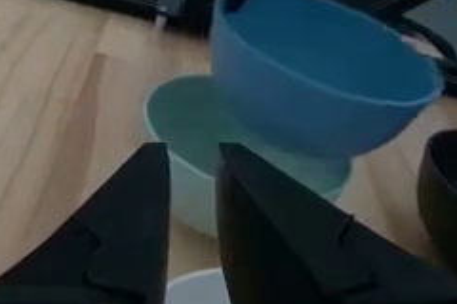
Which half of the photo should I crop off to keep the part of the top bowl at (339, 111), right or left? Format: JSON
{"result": "left"}
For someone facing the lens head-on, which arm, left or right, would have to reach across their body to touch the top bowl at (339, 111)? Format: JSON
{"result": "right"}
